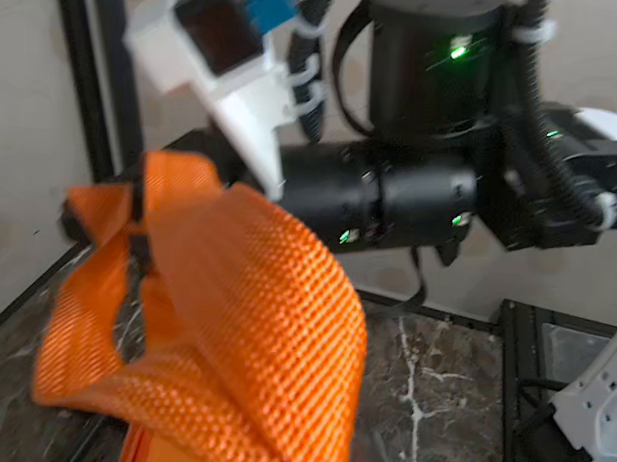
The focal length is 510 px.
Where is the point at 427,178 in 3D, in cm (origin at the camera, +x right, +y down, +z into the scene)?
(5.8, -2.5, 24.4)

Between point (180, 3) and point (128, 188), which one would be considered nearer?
point (180, 3)

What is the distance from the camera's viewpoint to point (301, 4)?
20.0cm

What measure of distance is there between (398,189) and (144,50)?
0.126m

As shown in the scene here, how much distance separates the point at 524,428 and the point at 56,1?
32.48 inches

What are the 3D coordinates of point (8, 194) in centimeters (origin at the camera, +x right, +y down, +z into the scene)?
(-44.6, -5.6, 79.0)

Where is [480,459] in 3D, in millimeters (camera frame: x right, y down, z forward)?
(209, 253, 640)

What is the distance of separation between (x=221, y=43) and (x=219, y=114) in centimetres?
2.9

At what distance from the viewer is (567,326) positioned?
794mm

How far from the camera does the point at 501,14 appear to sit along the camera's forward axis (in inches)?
8.16

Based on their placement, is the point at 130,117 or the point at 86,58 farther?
the point at 86,58

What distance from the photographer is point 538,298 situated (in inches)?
32.54

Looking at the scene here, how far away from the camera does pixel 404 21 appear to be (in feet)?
0.673

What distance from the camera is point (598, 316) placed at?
81.1 cm

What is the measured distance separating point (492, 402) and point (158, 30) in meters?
0.660

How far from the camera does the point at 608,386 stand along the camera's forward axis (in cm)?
46.1

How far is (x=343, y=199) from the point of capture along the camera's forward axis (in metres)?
0.244

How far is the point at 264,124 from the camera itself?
0.225 m

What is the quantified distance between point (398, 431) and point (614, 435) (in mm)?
267

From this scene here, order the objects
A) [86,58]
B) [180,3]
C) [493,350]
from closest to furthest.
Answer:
[180,3]
[493,350]
[86,58]

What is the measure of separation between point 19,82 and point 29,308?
315mm

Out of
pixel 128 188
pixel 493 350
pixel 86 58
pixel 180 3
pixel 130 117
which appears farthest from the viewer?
pixel 86 58
